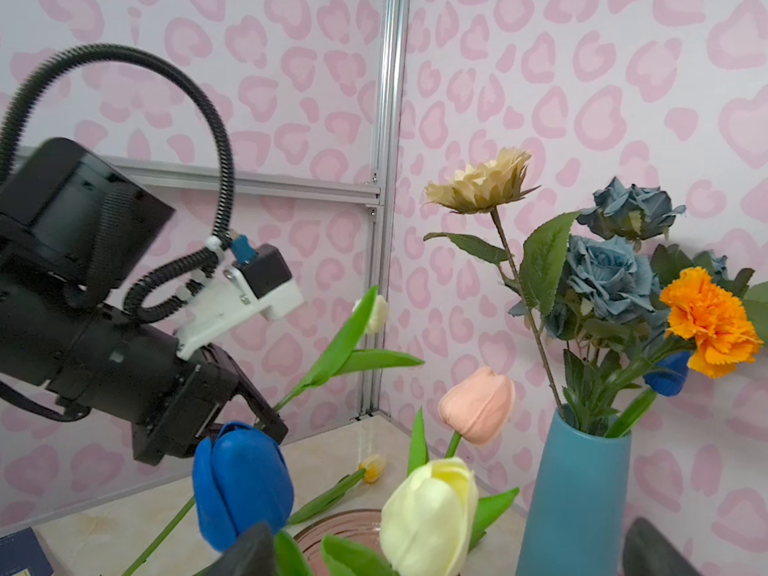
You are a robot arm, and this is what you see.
**In a selfie-style mirrored version of this photo, is the blue tulip @ <245, 495> on the right side?
a) no b) yes**
b

**If this image were shown on a transparent display and viewed from its back, is the blue tulip @ <245, 495> to the left or right of the pink tulip @ <479, 401>?
a) left b) right**
b

**Compared with the blue tulip @ <245, 495>, does the pink tulip @ <479, 401> need the focus ring turned more toward minimum focus?
a) no b) yes**
a

